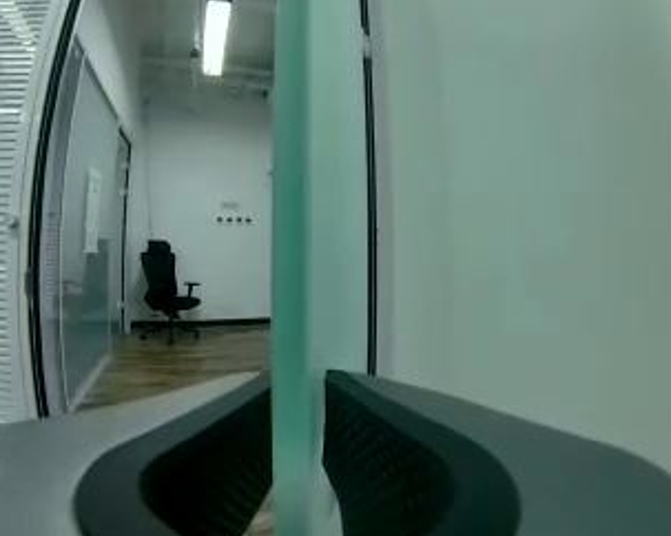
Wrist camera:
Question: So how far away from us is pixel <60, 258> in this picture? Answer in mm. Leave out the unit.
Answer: 1397

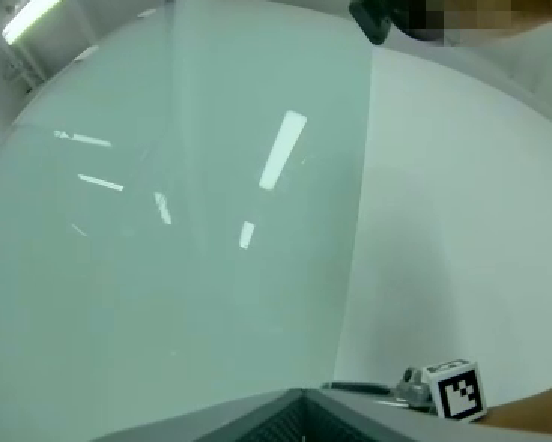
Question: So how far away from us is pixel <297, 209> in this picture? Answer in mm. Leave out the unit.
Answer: 527

